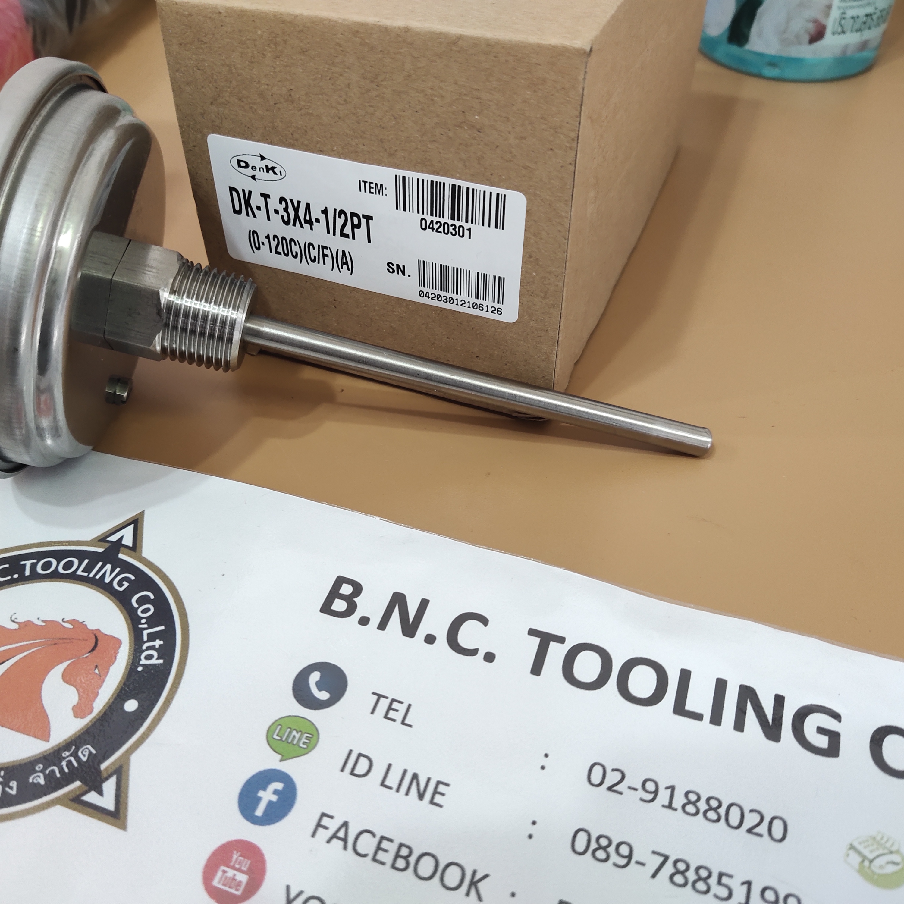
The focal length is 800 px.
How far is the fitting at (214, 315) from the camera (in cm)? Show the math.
Opposite edges: (217, 270), (197, 365)
Physical size ≈ 2.0 cm
Apparent size = sqrt((217 - 197)^2 + (365 - 270)^2) = 97 px
Depth = focal length * physical size / apparent size = 800 * 2.0 / 97 = 16.5 cm
